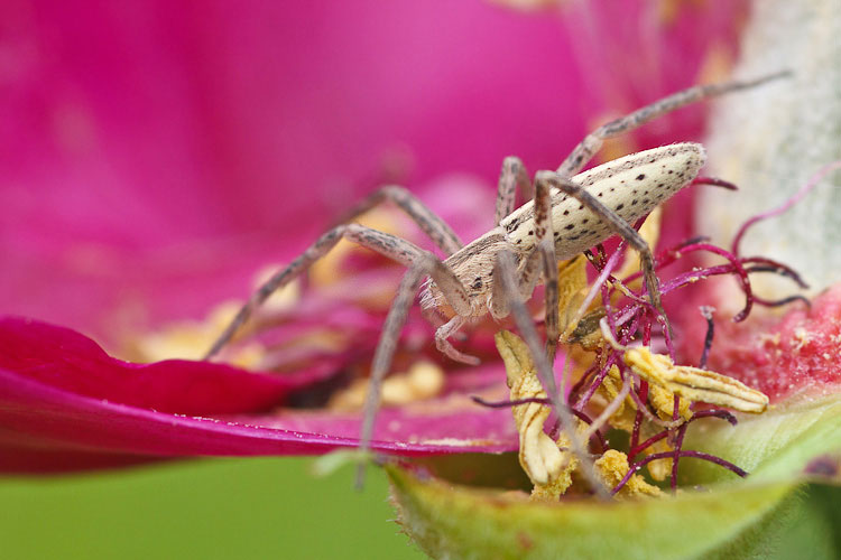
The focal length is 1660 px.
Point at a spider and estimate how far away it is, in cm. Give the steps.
Pixel: (515, 243)
Edge pixels: (205, 355), (784, 73)
Apparent size = √((784 - 205)² + (355 - 73)²) = 644 px
Actual size ≈ 1.9 cm
Depth = focal length · actual size / apparent size = 1660 · 1.9 / 644 = 4.9 cm
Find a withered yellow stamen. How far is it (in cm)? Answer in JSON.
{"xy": [694, 382], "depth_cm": 4.2}
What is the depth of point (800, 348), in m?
0.047
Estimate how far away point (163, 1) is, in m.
0.071
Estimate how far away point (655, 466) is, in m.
0.044
